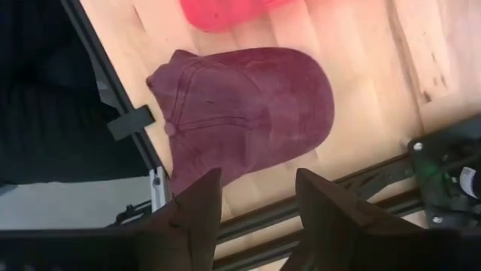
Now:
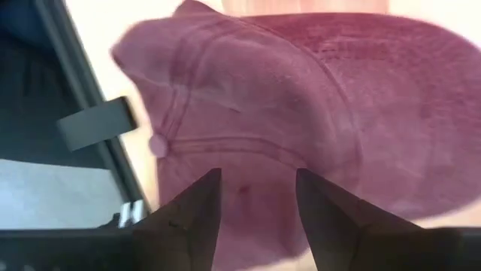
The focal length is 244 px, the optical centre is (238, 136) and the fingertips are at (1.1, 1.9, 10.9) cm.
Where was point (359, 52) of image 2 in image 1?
[263, 67]
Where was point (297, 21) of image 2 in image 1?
[233, 55]
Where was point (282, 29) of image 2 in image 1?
[226, 60]
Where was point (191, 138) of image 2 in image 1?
[188, 122]
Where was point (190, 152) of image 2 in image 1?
[189, 130]
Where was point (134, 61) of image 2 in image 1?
[158, 84]
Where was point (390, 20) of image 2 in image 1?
[276, 50]
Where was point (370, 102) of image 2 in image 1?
[269, 89]
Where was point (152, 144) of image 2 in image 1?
[166, 128]
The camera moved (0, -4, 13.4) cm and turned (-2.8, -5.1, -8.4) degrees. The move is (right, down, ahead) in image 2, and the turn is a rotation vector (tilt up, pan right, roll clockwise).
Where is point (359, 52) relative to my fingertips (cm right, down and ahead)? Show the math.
Match in image 1: (263, 67)
Lens distortion: small
With the camera's turn undone = (263, 67) rotated by (2.8, 5.1, 8.4) degrees = (297, 59)
Shift in x = 297 - 359 = -62 px
Pixels from centre = 297 - 238 = 59 px
Depth = (focal length * move right - pixels from centre * move ahead) / shift = (244 * 0 - 59 * 13.4) / (-62) = (0 - 790.6) / (-62) = -790.6 / (-62) = 12.8 cm
Right of the camera = (x - centre x) * depth / focal length = (359 - 238) * 12.8 / 244 = 6.3 cm
Down from the camera = (y - centre y) * depth / focal length = (52 - 136) * 12.8 / 244 = -4.4 cm
Offset = (right, down, depth) - fingertips = (6.3, -4.4, 12.8) - (1.1, 1.9, 10.9) = (5.2, -6.3, 1.9) cm
Between the fingers? no
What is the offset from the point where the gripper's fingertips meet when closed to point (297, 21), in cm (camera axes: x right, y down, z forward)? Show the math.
Match in image 1: (233, 55)
Lens distortion: small
With the camera's turn undone = (233, 55) rotated by (2.8, 5.1, 8.4) degrees = (268, 43)
Shift in x = 268 - 297 = -29 px
Pixels from centre = 268 - 238 = 30 px
Depth = (focal length * move right - pixels from centre * move ahead) / shift = (244 * 0 - 30 * 13.4) / (-29) = (0 - 402) / (-29) = -402 / (-29) = 13.9 cm
Right of the camera = (x - centre x) * depth / focal length = (297 - 238) * 13.9 / 244 = 3.4 cm
Down from the camera = (y - centre y) * depth / focal length = (21 - 136) * 13.9 / 244 = -6.6 cm
Offset = (right, down, depth) - fingertips = (3.4, -6.6, 13.9) - (1.1, 1.9, 10.9) = (2.3, -8.5, 3.0) cm
Between the fingers? no
